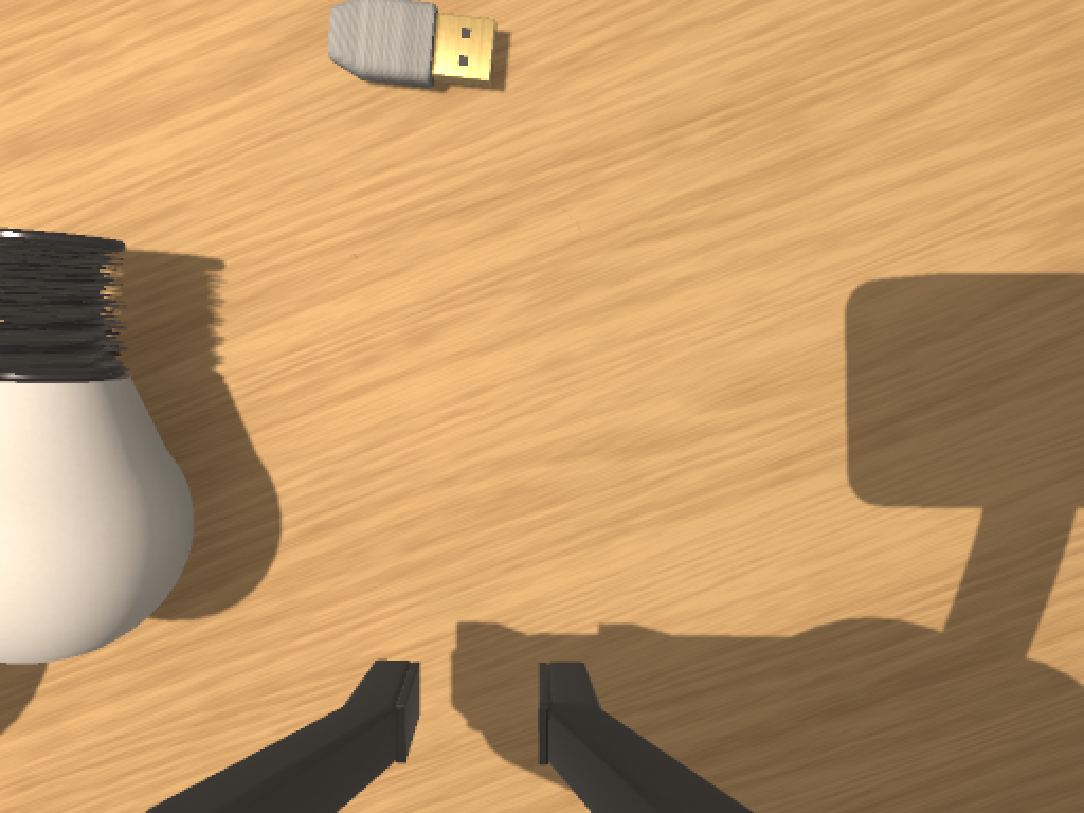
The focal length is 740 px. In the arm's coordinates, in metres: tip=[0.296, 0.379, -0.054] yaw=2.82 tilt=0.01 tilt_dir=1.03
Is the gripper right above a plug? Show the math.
Plug: at (411, 43)
Spot straight below the gripper: (489, 622)
Offset right in the picture ≈ -0.016 m
Offset up in the picture ≈ 0.124 m
Picture right, in the arm's axes = (cos(yaw), sin(yaw)) = (cos(2.82), sin(2.82)) = (-0.949, 0.316)
Picture up, in the arm's axes = (-sin(yaw), cos(yaw)) = (-0.316, -0.949)
Move = offset right * picture right + offset up * picture up = -0.016 * (-0.949, 0.316) + 0.124 * (-0.316, -0.949) = (-0.024, -0.123) m
Goal = tip + move = (0.296, 0.379) + (-0.024, -0.123) = (0.272, 0.256) m
Length of the move = sqrt((-0.024)^2 + (-0.123)^2) = 0.125 m
Lined up (within 0.02 m)? 0.125 >= 0.02, so no
